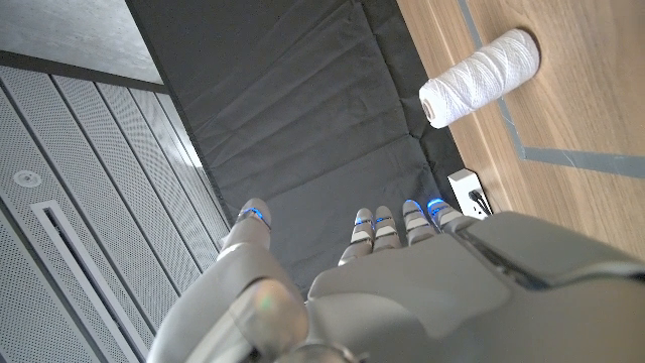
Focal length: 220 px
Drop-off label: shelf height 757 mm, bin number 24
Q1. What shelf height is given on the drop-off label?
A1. 757 mm

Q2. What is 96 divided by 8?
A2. 96 divided by 8 is 12.

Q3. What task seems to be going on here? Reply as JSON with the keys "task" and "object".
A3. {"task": "possibly reaching for an item on a wooden surface", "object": "white roll of string"}

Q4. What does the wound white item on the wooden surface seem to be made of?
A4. It seems to be made of white string or thread wound into a cylinder.

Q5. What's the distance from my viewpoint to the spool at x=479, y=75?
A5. approx. 22.2 cm

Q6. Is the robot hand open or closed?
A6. Open

